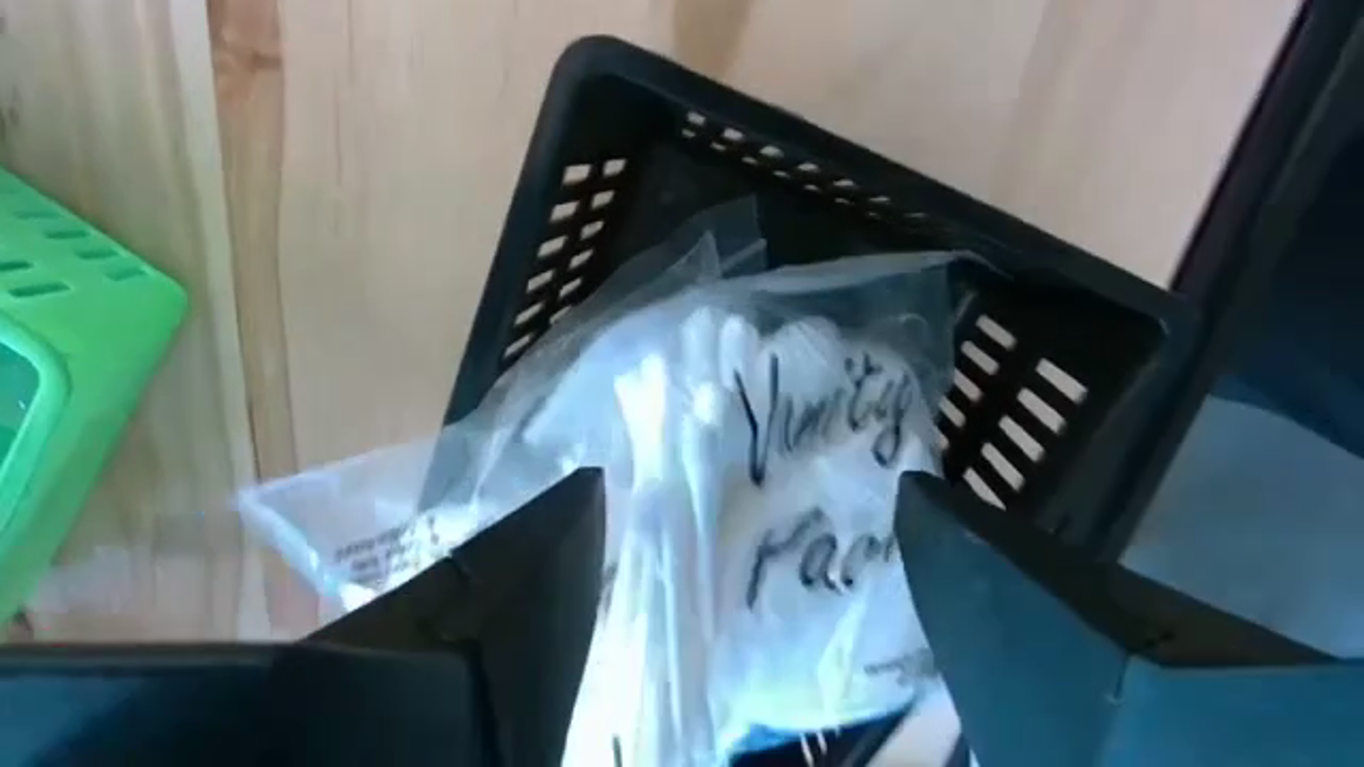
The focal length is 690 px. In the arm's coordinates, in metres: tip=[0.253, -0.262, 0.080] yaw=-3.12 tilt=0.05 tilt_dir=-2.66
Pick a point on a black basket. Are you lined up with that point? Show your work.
Black basket: pixel (655, 145)
Spot straight below the gripper: (739, 468)
Gap right in the picture ≈ -0.015 m
Gap up in the picture ≈ 0.056 m
Picture right, in the arm's axes = (cos(yaw), sin(yaw)) = (cos(-3.12), sin(-3.12)) = (-1.000, -0.022)
Picture up, in the arm's axes = (-sin(yaw), cos(yaw)) = (0.022, -1.000)
Move = gap right × picture right + gap up × picture up = -0.015 × (-1.000, -0.022) + 0.056 × (0.022, -1.000) = (0.016, -0.056) m
New position = tip + move = (0.253, -0.262) + (0.016, -0.056) = (0.269, -0.318) m
Length of the move = √(0.016² + (-0.056)²) = 0.058 m
Lined up (within 0.02 m)? 0.058 ≥ 0.02, so no
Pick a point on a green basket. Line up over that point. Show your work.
Green basket: pixel (92, 307)
Spot straight below the gripper: (739, 468)
Gap right in the picture ≈ -0.135 m
Gap up in the picture ≈ 0.024 m
Picture right, in the arm's axes = (cos(yaw), sin(yaw)) = (cos(-3.12), sin(-3.12)) = (-1.000, -0.022)
Picture up, in the arm's axes = (-sin(yaw), cos(yaw)) = (0.022, -1.000)
Move = gap right × picture right + gap up × picture up = -0.135 × (-1.000, -0.022) + 0.024 × (0.022, -1.000) = (0.136, -0.021) m
New position = tip + move = (0.253, -0.262) + (0.136, -0.021) = (0.389, -0.283) m
Length of the move = √(0.136² + (-0.021)²) = 0.138 m
Lined up before moving (within 0.02 m)? 0.138 ≥ 0.02, so no
